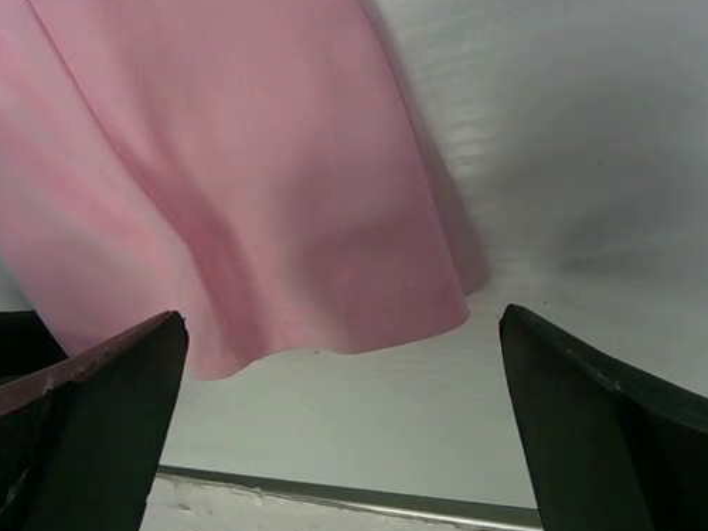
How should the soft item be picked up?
Pinch a fold or loose edge between the fingers and lift gently.
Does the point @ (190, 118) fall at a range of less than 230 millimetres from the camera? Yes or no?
Yes.
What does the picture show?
A piece of pink fabric lies on a pale, slightly shiny surface, with two dark gripper fingers at the bottom left and right.
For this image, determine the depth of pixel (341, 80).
155 millimetres.
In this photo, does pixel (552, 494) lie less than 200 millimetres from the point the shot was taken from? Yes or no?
Yes.
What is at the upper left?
Pink cloth
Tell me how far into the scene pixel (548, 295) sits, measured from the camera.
167 millimetres.
